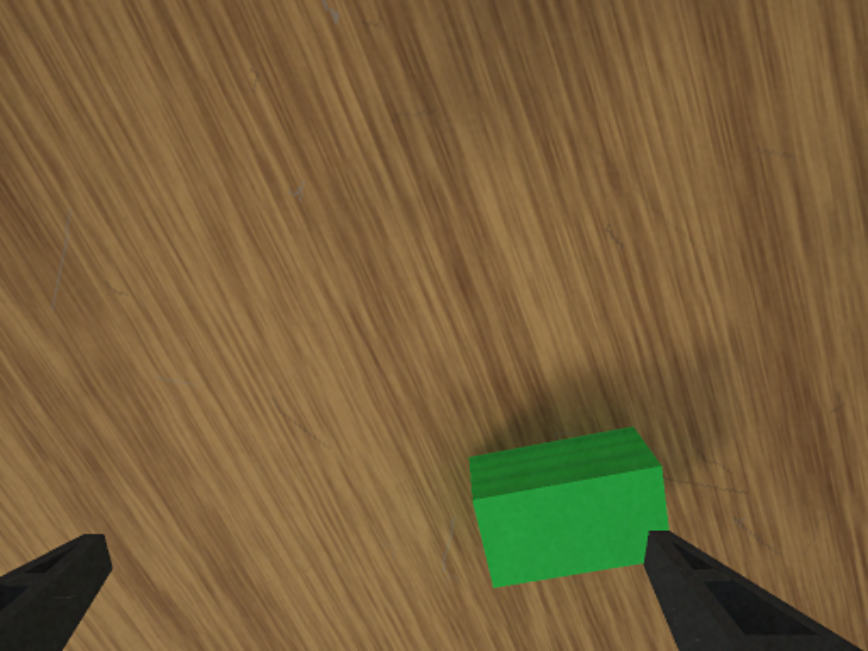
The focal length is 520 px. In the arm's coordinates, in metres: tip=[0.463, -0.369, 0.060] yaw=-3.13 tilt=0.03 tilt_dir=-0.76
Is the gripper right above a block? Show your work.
Block: at (567, 506)
Spot straight below the gripper: (398, 430)
Gap right in the image: about 0.040 m
Gap up in the image: about -0.008 m
Image right, in the arm's axes = (cos(yaw), sin(yaw)) = (cos(-3.13), sin(-3.13)) = (-1.000, -0.012)
Image up, in the arm's axes = (-sin(yaw), cos(yaw)) = (0.012, -1.000)
Move = gap right * image right + gap up * image up = 0.040 * (-1.000, -0.012) + (-0.008) * (0.012, -1.000) = (-0.040, 0.008) m
New position = tip + move = (0.463, -0.369) + (-0.040, 0.008) = (0.423, -0.361) m
Length of the move = sqrt((-0.040)^2 + 0.008^2) = 0.041 m
Lined up (within 0.02 m)? 0.041 >= 0.02, so no
